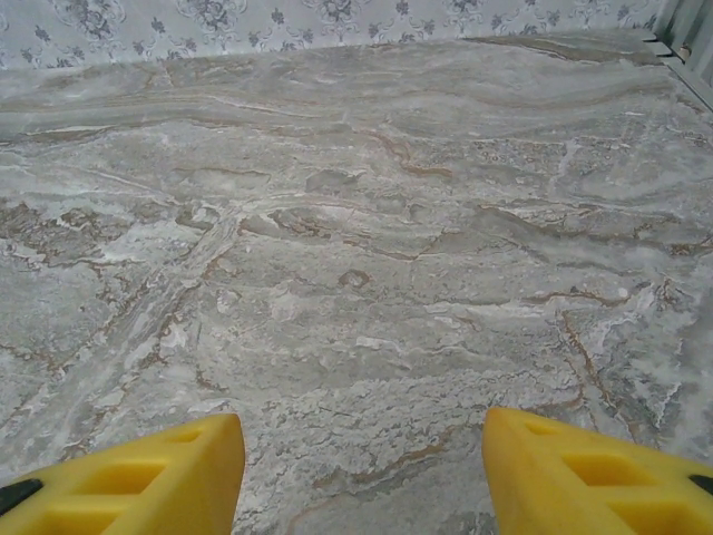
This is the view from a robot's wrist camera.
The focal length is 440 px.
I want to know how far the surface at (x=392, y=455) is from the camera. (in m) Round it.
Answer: The surface at (x=392, y=455) sits about 0.16 meters away.
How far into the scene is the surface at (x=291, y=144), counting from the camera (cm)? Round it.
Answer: The camera is 29 centimeters from the surface at (x=291, y=144).
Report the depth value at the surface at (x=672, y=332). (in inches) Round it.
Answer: About 7 inches.
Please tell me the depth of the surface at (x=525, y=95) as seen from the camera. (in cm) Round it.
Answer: The surface at (x=525, y=95) sits about 31 centimeters away.
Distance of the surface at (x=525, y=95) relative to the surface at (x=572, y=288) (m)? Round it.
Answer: Close to 0.17 meters.
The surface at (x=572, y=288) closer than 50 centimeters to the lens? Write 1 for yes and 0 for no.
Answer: 1
